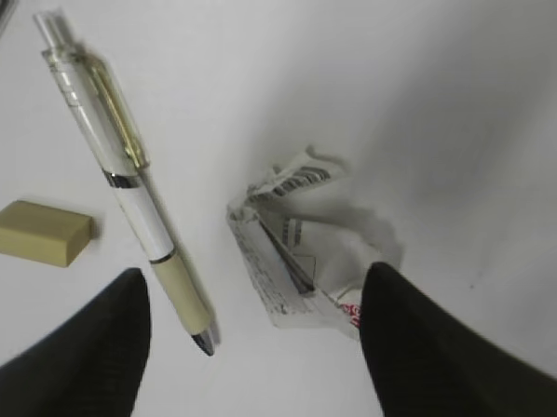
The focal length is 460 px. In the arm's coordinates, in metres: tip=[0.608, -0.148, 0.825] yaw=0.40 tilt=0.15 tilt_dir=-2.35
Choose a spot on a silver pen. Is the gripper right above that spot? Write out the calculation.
Silver pen: at (82, 76)
Where the gripper would land: (265, 255)
Error right in the image ~ -0.063 m
Error up in the image ~ 0.046 m
Image right, in the arm's axes = (cos(yaw), sin(yaw)) = (cos(0.40), sin(0.40)) = (0.921, 0.389)
Image up, in the arm's axes = (-sin(yaw), cos(yaw)) = (-0.389, 0.921)
Move = error right * image right + error up * image up = -0.063 * (0.921, 0.389) + 0.046 * (-0.389, 0.921) = (-0.076, 0.018) m
Goal = tip + move = (0.608, -0.148) + (-0.076, 0.018) = (0.532, -0.130) m
Length of the move = sqrt((-0.076)**2 + 0.018**2) = 0.078 m
Lined up (within 0.02 m)? 0.078 >= 0.02, so no
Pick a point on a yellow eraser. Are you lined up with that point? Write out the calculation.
Yellow eraser: at (40, 233)
Where the gripper would land: (265, 255)
Error right in the image ~ -0.085 m
Error up in the image ~ -0.009 m (as if seen from straight overhead; perspective puts the point's pixel above the landing spot)
Image right, in the arm's axes = (cos(yaw), sin(yaw)) = (cos(0.40), sin(0.40)) = (0.921, 0.389)
Image up, in the arm's axes = (-sin(yaw), cos(yaw)) = (-0.389, 0.921)
Move = error right * image right + error up * image up = -0.085 * (0.921, 0.389) + (-0.009) * (-0.389, 0.921) = (-0.075, -0.041) m
Goal = tip + move = (0.608, -0.148) + (-0.075, -0.041) = (0.533, -0.189) m
Length of the move = sqrt((-0.075)**2 + (-0.041)**2) = 0.085 m
Lined up (within 0.02 m)? 0.085 >= 0.02, so no
